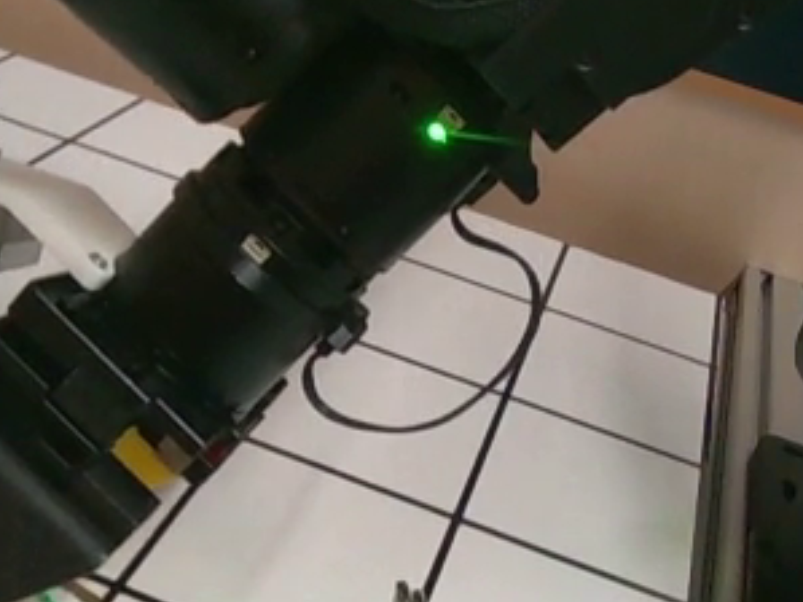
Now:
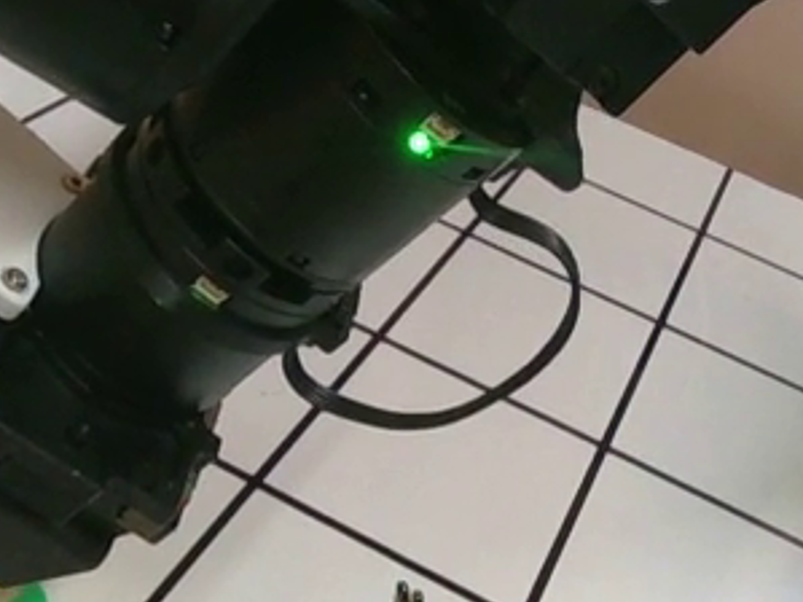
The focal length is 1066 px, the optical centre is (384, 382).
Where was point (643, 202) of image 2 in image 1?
[490, 285]
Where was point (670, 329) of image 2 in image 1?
[516, 400]
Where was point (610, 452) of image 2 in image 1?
[468, 526]
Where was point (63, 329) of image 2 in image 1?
moved
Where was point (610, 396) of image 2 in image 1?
[465, 471]
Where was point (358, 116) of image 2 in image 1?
moved
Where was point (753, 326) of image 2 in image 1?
[596, 391]
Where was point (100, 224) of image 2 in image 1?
moved
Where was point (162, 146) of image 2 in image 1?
moved
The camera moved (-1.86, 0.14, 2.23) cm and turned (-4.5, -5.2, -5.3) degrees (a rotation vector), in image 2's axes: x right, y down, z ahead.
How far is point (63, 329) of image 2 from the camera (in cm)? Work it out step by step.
Same point in image 1: it moved, so can't triangulate
Depth ~ 22.8 cm
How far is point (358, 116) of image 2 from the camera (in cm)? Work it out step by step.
Same point in image 1: it moved, so can't triangulate
Depth ~ 18.5 cm
